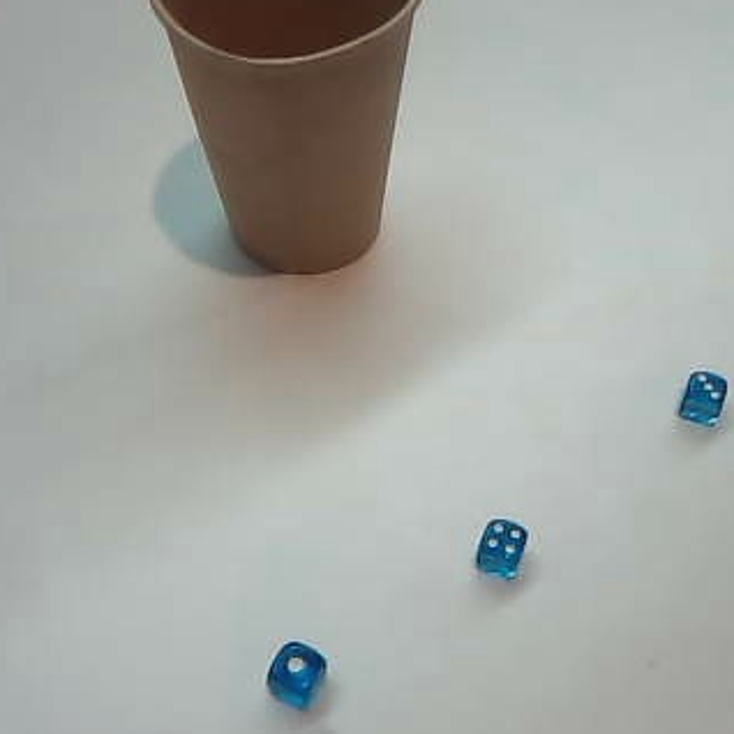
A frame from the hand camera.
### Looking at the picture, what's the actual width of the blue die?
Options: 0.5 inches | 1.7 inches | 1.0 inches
0.5 inches

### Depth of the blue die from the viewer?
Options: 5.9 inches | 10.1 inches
10.1 inches

